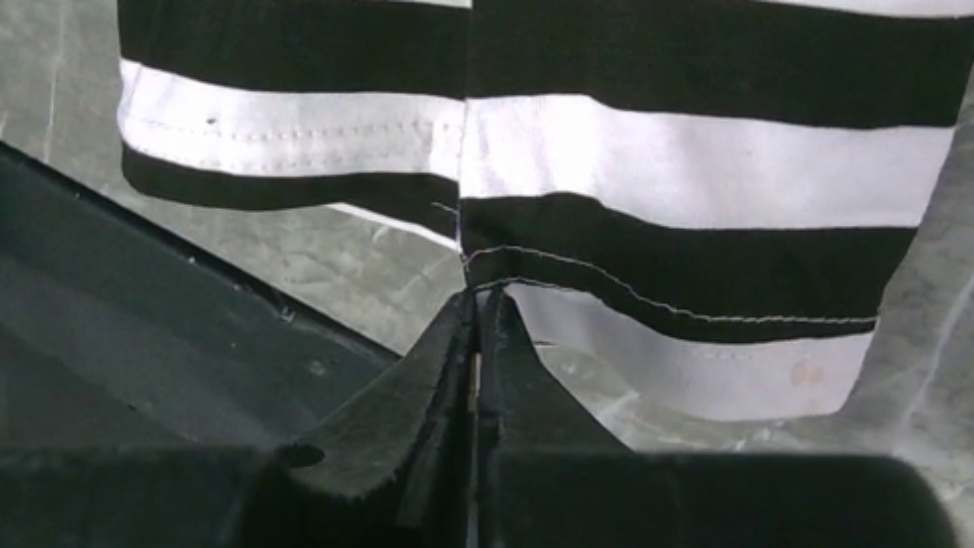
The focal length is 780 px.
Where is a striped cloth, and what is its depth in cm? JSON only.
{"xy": [609, 16], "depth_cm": 14.1}
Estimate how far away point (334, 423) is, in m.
0.087
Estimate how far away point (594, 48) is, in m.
0.143
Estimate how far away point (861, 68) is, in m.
0.133
